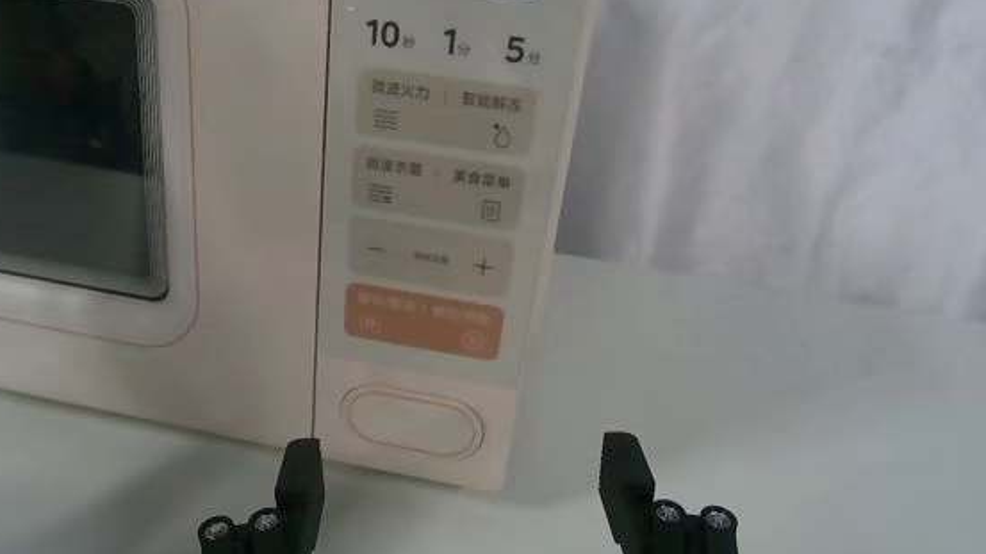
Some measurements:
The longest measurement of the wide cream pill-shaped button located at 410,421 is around 5.7 centimeters.
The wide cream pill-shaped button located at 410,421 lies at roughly 28.1 centimeters from the camera.
